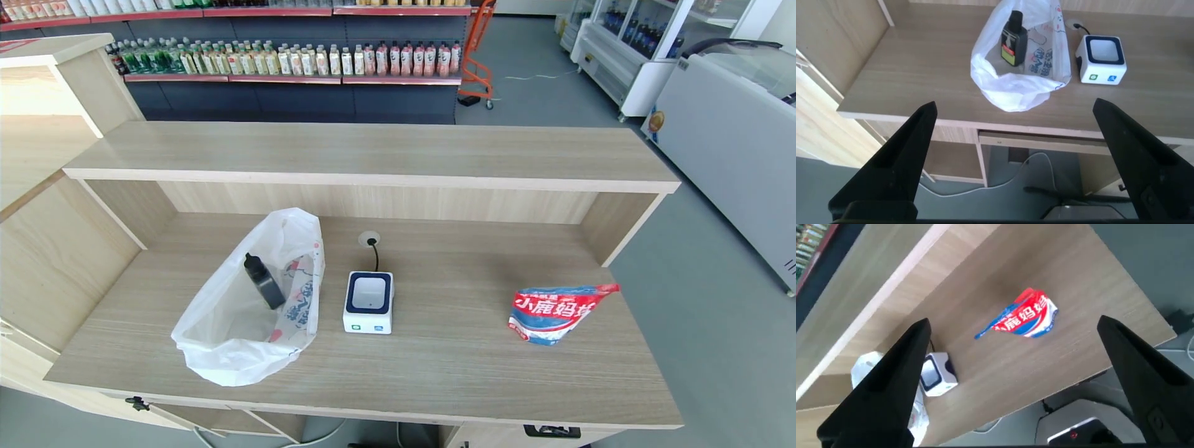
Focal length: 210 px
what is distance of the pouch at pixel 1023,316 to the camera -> 44.1 cm.
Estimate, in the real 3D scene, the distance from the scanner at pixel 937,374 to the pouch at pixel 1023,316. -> 32.8 cm.
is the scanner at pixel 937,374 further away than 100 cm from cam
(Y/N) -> N.
